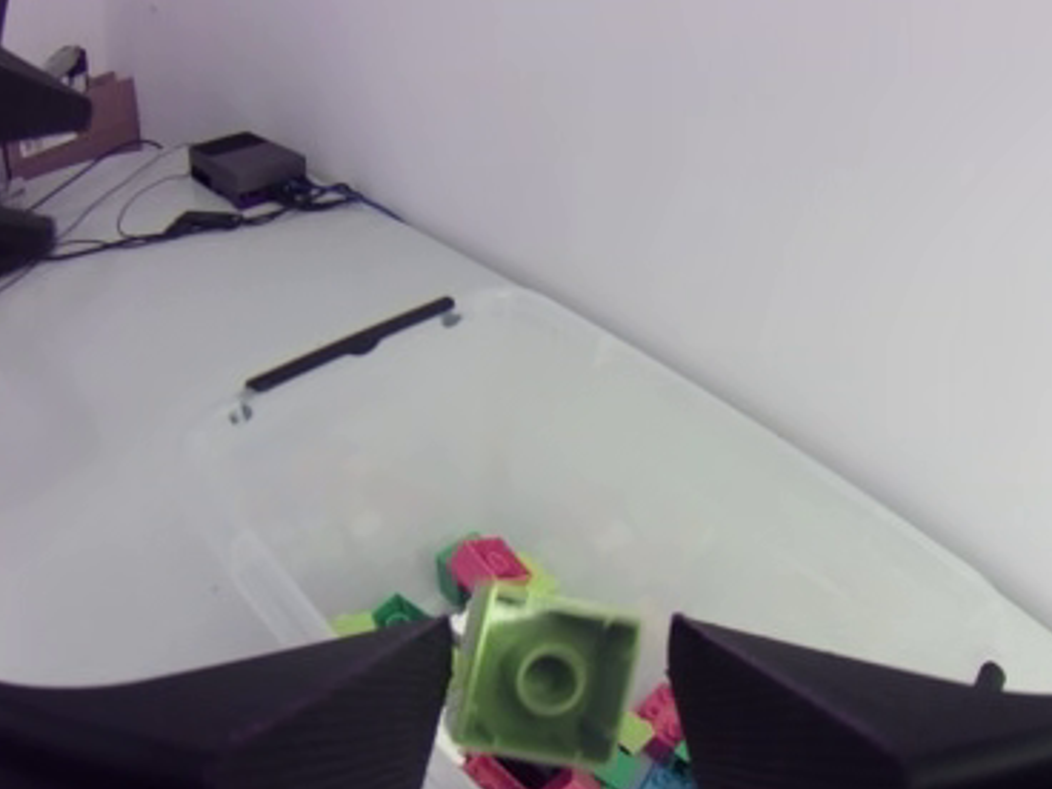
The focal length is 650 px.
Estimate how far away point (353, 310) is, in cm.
61.8
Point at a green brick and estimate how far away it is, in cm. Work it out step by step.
Location: (547, 647)
Edge pixels: (465, 660), (625, 692)
Size in the image = √((625 − 465)² + (692 − 660)²) = 163 px
Real size ≈ 3.1 cm
Depth = focal length × real size / size in the image = 650 × 3.1 / 163 = 12.4 cm
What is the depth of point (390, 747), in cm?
8.9
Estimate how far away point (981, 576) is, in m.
0.467
